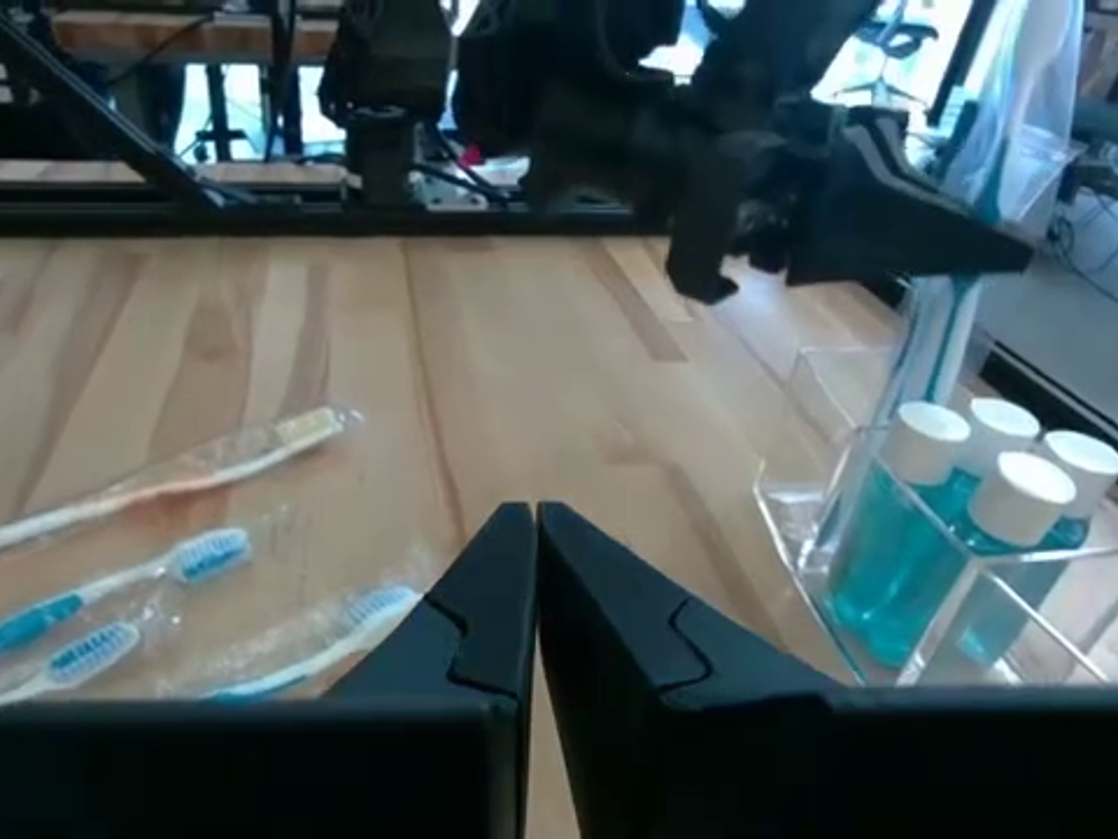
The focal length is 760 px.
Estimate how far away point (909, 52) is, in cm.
27.6
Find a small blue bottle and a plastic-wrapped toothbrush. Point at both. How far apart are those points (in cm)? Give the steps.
Small blue bottle: pixel (890, 537), depth ~ 27.1 cm
Plastic-wrapped toothbrush: pixel (378, 609), depth ~ 28.9 cm
Gap in the image plane ~ 19.0 cm
Depth gap = 28.9 - 27.1 = 1.8 cm
Straight-line distance = sqrt(gap in the image plane**2 + depth gap**2) = sqrt(19.0**2 + 1.8**2) = 19.1 cm
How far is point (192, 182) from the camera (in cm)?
55.8
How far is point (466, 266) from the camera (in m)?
0.56
